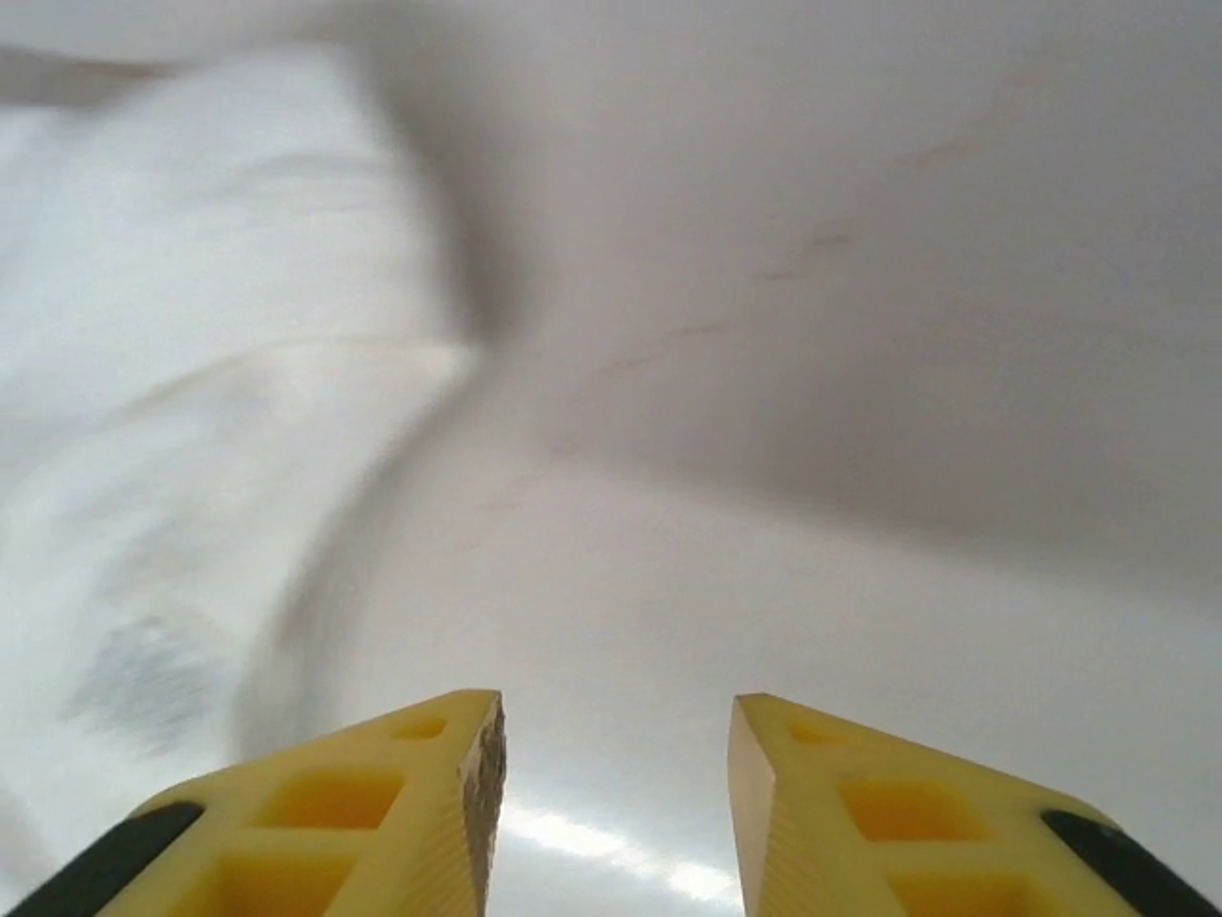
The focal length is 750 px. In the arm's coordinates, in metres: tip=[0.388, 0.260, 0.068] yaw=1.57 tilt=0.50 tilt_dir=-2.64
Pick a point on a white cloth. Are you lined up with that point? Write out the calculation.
White cloth: pixel (231, 325)
Going straight down, the gripper lands at: (685, 625)
Gap right in the picture ≈ -0.098 m
Gap up in the picture ≈ 0.059 m
Picture right, in the arm's axes = (cos(yaw), sin(yaw)) = (cos(1.57), sin(1.57)) = (0.001, 1.000)
Picture up, in the arm's axes = (-sin(yaw), cos(yaw)) = (-1.000, 0.001)
Move = gap right · picture right + gap up · picture up = -0.098 · (0.001, 1.000) + 0.059 · (-1.000, 0.001) = (-0.059, -0.098) m
New position = tip + move = (0.388, 0.260) + (-0.059, -0.098) = (0.329, 0.162) m
Length of the move = √((-0.059)² + (-0.098)²) = 0.114 m
Lined up (within 0.02 m)? 0.114 ≥ 0.02, so no
